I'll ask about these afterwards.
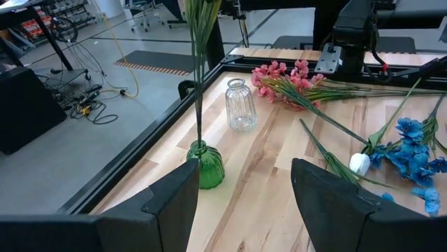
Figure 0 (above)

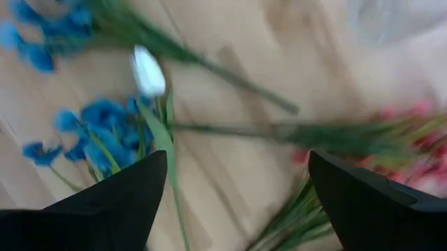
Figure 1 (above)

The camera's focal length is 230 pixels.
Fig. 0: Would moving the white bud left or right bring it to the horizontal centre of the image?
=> left
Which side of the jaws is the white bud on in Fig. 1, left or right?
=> left
